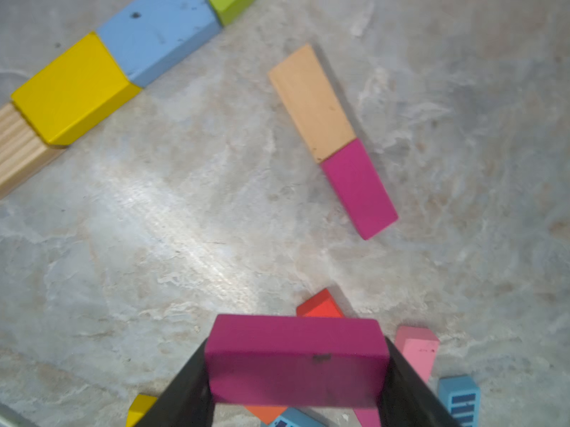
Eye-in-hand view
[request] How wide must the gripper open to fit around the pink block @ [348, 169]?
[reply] 1.2 inches
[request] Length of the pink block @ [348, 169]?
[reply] 2.4 inches
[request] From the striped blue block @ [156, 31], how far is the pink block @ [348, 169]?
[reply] 5.3 inches
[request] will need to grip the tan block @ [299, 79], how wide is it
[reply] 1.2 inches
